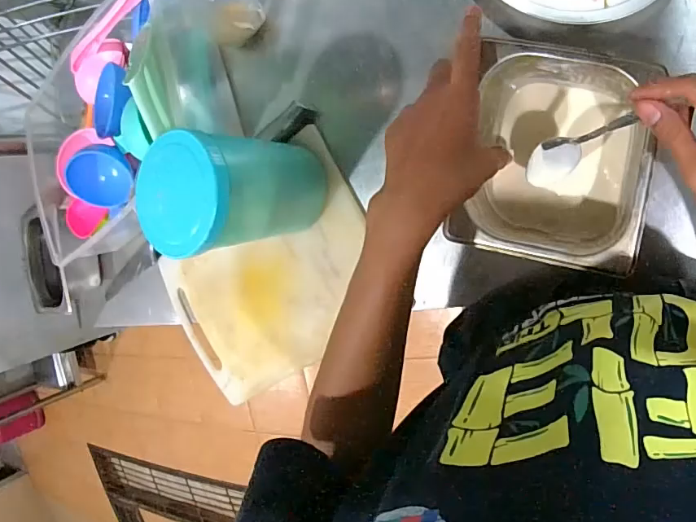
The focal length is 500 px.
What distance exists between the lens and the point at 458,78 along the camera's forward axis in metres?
0.360

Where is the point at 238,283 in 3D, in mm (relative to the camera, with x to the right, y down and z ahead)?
(-143, 28, 640)

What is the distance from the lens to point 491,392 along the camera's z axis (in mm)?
292

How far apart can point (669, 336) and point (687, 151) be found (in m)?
0.123

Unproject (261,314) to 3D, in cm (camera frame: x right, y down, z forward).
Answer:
(-11.3, 6.7, 63.2)

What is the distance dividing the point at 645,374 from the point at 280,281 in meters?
0.444

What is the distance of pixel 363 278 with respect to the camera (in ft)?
1.204

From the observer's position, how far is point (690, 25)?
0.360 metres

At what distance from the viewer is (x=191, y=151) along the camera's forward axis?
398 millimetres

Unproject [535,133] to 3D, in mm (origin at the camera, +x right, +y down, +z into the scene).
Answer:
(171, -121, 431)

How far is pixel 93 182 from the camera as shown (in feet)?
1.946

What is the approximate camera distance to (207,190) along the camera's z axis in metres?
0.398

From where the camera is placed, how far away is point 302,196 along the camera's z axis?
0.522m

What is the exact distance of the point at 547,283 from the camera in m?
0.478

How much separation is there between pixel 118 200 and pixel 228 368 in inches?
10.86
